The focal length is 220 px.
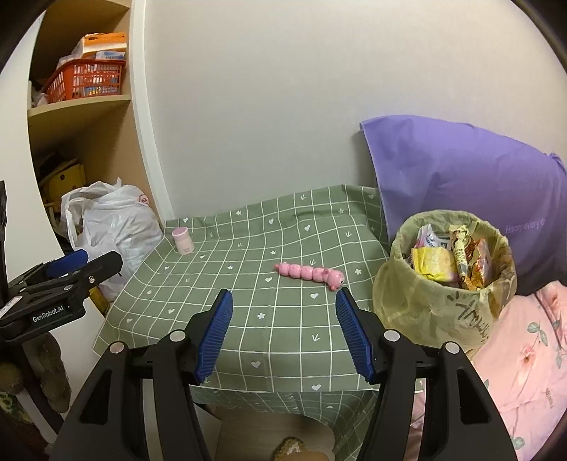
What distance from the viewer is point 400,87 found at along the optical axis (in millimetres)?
406

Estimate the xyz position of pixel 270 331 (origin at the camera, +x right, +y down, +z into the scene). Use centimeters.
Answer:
(-2.2, 15.2, 33.7)

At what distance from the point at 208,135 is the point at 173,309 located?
44.1 centimetres

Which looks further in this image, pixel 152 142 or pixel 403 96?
pixel 152 142

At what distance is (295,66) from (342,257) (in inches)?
18.61

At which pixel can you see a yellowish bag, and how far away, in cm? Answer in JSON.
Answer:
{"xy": [425, 305], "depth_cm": 22.7}

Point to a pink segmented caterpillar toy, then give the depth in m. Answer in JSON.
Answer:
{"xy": [308, 273], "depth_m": 0.422}

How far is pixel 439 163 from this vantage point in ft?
1.253

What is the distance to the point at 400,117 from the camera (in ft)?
1.389

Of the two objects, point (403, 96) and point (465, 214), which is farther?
point (403, 96)

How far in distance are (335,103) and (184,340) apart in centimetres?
56.2

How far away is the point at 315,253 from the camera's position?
0.495 meters

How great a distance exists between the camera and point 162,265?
0.535 meters

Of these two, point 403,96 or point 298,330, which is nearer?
point 298,330

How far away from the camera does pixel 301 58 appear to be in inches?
15.76

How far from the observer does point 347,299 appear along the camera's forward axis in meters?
0.106

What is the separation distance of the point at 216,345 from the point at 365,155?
1.843 ft

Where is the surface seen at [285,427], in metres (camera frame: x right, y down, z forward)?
(0.007, 0.837, 0.706)

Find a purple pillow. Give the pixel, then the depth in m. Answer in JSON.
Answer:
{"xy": [461, 177], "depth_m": 0.374}

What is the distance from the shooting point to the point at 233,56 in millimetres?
401
